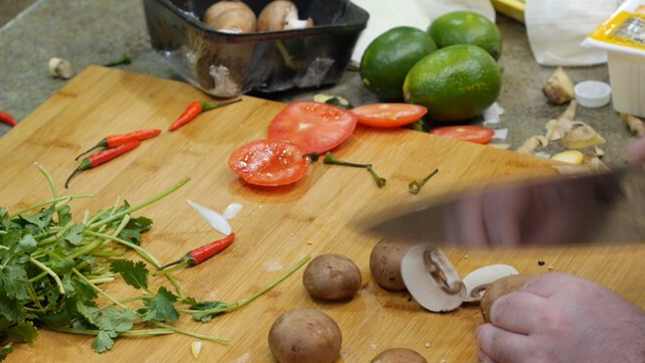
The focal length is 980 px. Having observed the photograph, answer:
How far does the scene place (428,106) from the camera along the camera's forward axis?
228 centimetres

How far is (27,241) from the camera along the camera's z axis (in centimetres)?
170

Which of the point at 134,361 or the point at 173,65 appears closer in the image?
the point at 134,361

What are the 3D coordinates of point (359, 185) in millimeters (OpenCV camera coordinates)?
(78, 8, 2056)

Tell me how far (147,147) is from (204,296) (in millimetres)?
522

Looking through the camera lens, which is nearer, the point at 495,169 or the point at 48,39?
the point at 495,169

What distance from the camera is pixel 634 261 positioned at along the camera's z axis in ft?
5.96

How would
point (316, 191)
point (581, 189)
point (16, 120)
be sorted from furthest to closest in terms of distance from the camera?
point (16, 120), point (316, 191), point (581, 189)

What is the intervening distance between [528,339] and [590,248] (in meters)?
0.39

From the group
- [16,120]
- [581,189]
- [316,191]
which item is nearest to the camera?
[581,189]

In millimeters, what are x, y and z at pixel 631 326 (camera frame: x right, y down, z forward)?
(468, 220, 1501)

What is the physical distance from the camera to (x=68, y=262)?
5.59ft

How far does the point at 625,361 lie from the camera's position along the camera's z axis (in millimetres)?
1462

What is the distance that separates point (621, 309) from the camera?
1.52 metres

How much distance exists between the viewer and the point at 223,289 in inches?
70.9

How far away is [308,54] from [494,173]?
0.59m

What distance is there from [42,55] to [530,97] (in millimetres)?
1333

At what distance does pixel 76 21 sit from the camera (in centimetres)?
288

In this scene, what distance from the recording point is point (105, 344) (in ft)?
5.47

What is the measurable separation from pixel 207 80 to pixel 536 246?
962mm

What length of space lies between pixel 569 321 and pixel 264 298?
1.82 feet

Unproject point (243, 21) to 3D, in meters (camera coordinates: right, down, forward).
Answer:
(-0.19, -0.39, 2.37)
